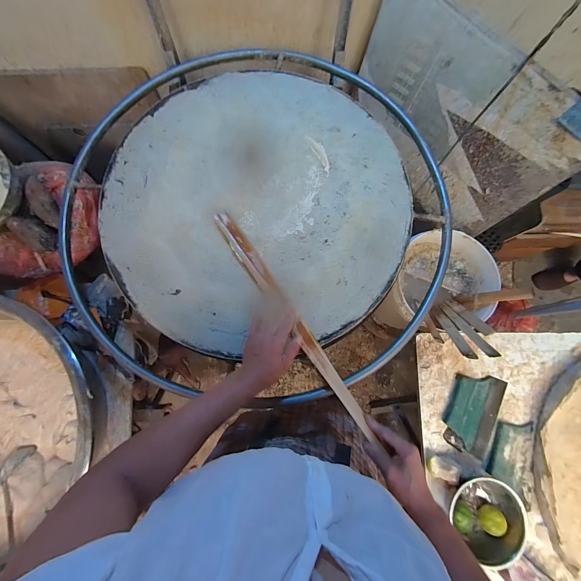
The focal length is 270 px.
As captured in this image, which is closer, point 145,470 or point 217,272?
point 145,470

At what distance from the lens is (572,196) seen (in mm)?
901

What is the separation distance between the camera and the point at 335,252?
552mm

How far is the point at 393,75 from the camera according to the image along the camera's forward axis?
0.74m

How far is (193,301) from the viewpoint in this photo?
1.780ft

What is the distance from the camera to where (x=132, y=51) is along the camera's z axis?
30.77 inches

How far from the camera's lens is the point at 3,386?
644mm

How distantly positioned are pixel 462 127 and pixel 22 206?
1.14 metres

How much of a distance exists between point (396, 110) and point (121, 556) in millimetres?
855

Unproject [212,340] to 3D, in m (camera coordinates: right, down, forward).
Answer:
(-0.149, 0.096, 0.528)

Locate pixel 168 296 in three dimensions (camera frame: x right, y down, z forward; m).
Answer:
(-0.239, 0.011, 0.542)

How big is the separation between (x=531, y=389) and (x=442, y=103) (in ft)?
2.51

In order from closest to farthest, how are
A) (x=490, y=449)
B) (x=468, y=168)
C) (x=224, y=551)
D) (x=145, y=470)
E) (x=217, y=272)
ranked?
(x=224, y=551) < (x=145, y=470) < (x=217, y=272) < (x=490, y=449) < (x=468, y=168)

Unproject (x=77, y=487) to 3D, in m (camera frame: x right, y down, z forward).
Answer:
(-0.226, 0.209, 0.298)

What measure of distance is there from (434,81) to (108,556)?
0.99 meters

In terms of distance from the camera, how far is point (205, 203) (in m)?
0.56

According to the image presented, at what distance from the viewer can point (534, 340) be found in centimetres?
70.3

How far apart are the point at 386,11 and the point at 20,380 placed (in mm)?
1236

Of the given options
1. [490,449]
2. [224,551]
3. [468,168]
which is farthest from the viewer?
[468,168]

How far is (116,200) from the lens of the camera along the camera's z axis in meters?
0.57

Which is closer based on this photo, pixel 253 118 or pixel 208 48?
pixel 253 118

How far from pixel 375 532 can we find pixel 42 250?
0.84m

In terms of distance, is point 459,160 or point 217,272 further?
point 459,160
